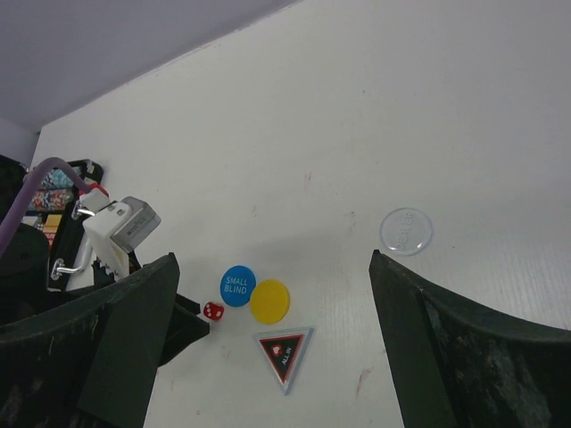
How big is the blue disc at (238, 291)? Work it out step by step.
Physical size ~ 4.9 cm
Edge pixels: (238, 266), (238, 306)
Apparent size = 306 - 266 = 40 px
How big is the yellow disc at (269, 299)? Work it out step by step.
Physical size ~ 5.0 cm
Edge pixels: (269, 279), (269, 324)
Apparent size = 324 - 279 = 45 px
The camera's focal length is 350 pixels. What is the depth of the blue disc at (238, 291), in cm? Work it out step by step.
Distance from the camera = focal length * physical size / apparent size = 350 * 4.9 / 40 = 42.9 cm
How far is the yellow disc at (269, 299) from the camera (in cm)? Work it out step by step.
Distance from the camera = focal length * physical size / apparent size = 350 * 5.0 / 45 = 38.9 cm
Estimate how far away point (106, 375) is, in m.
0.09
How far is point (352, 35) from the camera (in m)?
0.48
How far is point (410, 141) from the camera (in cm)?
38.8
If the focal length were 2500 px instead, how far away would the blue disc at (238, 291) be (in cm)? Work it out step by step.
Distance from the camera = focal length * physical size / apparent size = 2500 * 4.9 / 40 = 306.2 cm
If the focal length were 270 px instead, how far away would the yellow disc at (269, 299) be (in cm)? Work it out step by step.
Distance from the camera = focal length * physical size / apparent size = 270 * 5.0 / 45 = 30.0 cm
